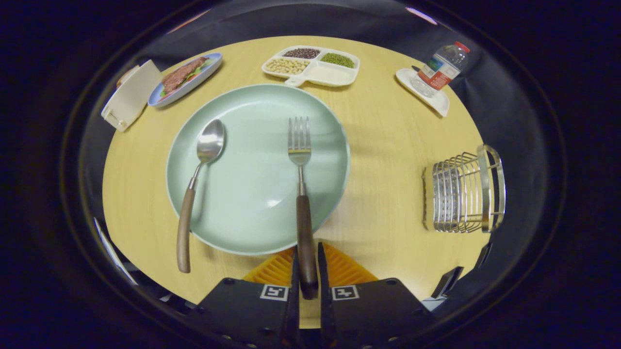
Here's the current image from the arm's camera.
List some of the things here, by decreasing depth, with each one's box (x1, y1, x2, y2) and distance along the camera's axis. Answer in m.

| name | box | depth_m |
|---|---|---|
| white divided tray | [261, 45, 360, 87] | 0.192 |
| light green plate | [166, 84, 350, 255] | 0.148 |

